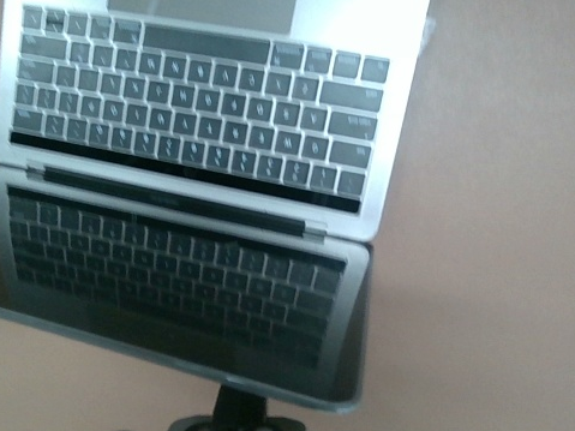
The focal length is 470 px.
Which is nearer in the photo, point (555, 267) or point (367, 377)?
point (555, 267)

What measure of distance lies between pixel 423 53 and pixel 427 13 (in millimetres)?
25

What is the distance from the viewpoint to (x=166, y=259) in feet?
0.73

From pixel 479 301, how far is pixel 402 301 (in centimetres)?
5.0

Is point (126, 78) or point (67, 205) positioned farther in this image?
point (126, 78)

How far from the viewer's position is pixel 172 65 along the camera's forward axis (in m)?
0.33

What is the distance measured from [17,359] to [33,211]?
0.19m

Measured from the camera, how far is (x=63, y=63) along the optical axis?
0.34 m

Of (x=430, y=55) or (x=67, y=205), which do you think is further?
(x=430, y=55)

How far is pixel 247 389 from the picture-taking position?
133 mm

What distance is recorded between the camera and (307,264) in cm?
25.3

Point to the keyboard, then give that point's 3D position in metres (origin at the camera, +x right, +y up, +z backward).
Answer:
(203, 99), at (-0.058, 0.081, -0.324)

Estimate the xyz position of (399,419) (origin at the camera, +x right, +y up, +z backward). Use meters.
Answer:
(0.079, -0.145, -0.324)

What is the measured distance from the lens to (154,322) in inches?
6.22

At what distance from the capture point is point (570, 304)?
29.9 centimetres

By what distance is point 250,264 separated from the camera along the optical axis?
23.7 cm

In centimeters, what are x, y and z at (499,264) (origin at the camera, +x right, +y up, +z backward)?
(14.0, -3.3, -30.5)

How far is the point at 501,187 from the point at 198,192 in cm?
20.3
